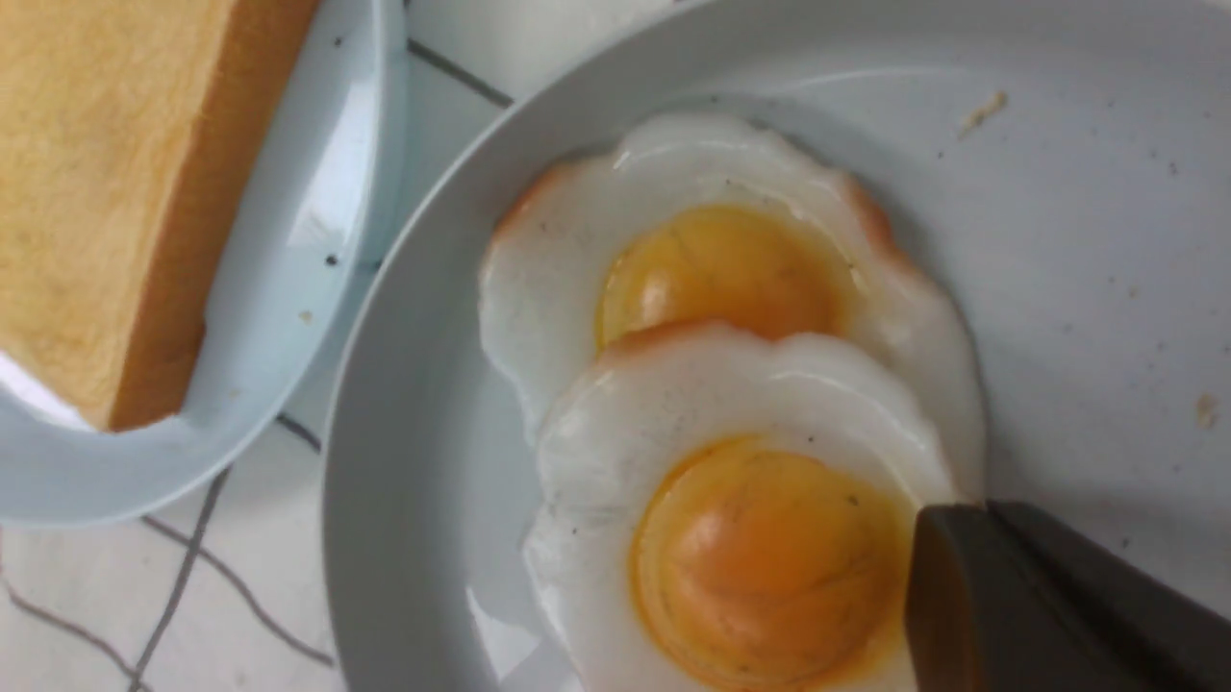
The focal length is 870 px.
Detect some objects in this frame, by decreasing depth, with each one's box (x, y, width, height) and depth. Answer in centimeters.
1. light blue plate: [0, 0, 408, 526]; 17.0 cm
2. bread slice: [0, 0, 317, 431]; 15.9 cm
3. fried egg: [480, 113, 505, 381]; 13.8 cm
4. gray plate: [325, 0, 906, 692]; 12.6 cm
5. fried egg: [523, 322, 440, 370]; 12.4 cm

